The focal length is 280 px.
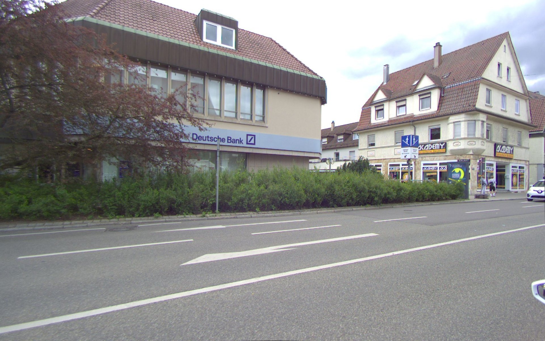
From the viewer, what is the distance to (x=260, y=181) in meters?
12.6

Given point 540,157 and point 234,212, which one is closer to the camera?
point 234,212

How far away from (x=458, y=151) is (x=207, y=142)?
74.4 feet

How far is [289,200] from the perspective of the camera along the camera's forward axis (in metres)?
11.8

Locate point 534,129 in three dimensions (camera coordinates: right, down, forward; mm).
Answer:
(31171, -4984, 33587)

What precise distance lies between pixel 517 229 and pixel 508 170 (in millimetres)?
27775

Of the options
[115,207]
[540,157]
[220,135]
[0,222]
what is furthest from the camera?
[540,157]

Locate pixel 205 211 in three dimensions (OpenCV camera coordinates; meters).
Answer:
(-2.51, 1.34, 10.08)

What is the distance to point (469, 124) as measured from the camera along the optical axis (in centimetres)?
2497

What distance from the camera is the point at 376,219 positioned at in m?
9.28

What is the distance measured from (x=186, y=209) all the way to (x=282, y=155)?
1047 centimetres

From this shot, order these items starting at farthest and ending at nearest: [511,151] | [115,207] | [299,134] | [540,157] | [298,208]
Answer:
[540,157], [511,151], [299,134], [298,208], [115,207]

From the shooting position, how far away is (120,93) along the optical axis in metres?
9.27

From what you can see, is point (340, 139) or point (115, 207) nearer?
point (115, 207)

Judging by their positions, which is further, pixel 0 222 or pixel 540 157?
pixel 540 157

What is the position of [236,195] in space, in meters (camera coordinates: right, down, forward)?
(-1.47, 0.87, 10.93)

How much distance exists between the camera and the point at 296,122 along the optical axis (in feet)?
63.0

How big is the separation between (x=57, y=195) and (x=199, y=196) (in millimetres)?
4851

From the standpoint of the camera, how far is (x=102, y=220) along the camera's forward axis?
8.48 meters

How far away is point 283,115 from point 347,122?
3156cm

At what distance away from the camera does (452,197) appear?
1794cm

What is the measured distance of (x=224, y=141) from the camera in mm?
16415

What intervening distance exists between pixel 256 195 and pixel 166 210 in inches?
135
